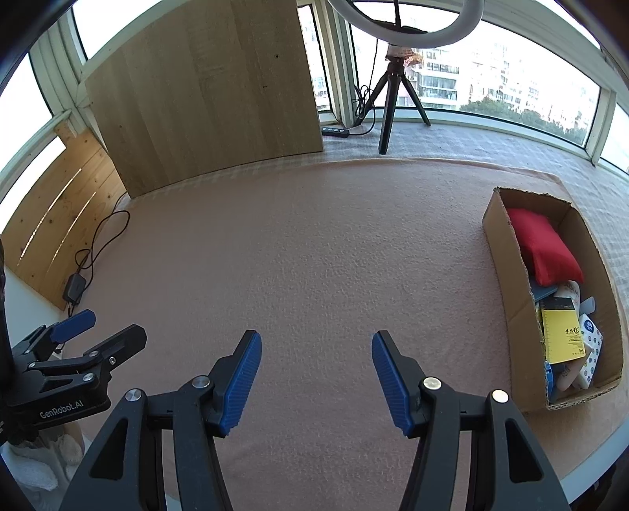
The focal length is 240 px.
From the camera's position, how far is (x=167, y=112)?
0.36 metres

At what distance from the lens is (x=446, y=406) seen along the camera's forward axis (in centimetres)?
6.1

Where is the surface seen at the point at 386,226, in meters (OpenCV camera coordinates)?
(0.092, -0.061, 0.302)

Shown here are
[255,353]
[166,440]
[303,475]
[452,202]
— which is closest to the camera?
[255,353]

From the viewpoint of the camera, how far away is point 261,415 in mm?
206

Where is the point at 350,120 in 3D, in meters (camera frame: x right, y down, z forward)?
(0.077, -0.338, 0.459)

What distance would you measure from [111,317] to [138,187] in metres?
0.38

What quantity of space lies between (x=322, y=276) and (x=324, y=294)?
2.4 cm

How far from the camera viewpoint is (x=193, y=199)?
425 millimetres

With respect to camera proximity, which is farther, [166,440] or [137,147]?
[137,147]

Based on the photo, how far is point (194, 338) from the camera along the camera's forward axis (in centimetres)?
26.4

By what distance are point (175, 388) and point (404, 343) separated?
0.26 metres

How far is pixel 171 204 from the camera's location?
439 mm

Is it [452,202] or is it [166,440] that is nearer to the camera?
[166,440]

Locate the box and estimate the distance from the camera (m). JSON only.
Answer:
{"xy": [507, 283], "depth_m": 0.206}

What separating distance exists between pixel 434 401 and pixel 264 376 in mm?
197

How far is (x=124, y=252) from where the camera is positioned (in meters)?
0.39

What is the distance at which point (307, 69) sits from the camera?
1.008ft
